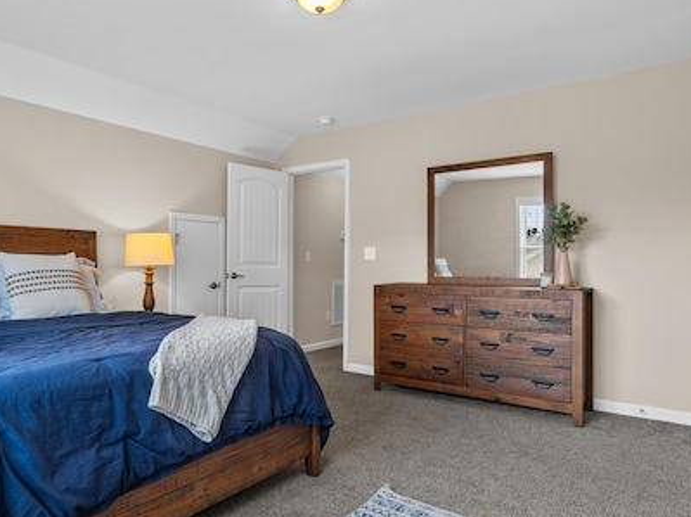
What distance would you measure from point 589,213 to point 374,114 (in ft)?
6.36

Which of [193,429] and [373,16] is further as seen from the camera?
[373,16]

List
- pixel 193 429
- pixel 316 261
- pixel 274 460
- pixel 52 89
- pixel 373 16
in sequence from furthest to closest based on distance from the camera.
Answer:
pixel 316 261 > pixel 52 89 > pixel 373 16 > pixel 274 460 > pixel 193 429

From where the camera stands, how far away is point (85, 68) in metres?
3.39

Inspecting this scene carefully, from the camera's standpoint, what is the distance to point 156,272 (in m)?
4.22

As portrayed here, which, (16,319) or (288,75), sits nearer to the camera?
(16,319)

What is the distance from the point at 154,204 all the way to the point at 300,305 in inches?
82.3

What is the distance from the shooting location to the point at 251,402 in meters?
2.12

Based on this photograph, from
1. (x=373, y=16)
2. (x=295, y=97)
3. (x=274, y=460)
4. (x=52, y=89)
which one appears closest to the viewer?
(x=274, y=460)

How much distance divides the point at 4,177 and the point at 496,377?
140 inches

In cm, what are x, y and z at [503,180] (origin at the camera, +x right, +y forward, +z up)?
(122, 404, 60)

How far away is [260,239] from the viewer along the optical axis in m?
5.00

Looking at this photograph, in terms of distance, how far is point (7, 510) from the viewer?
4.34 feet

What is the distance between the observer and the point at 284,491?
89.1 inches

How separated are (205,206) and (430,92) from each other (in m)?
2.19

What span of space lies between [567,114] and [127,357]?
3.41 meters

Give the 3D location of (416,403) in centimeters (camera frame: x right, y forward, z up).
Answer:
(51, 375, -106)

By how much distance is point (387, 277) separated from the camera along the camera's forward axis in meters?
4.65

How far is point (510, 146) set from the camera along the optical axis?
404 cm

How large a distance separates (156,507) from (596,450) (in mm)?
2324

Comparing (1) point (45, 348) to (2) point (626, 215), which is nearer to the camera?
(1) point (45, 348)

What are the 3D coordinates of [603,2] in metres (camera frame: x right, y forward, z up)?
(1.29, 2.64, 1.29)

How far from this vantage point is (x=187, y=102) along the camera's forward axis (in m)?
4.13
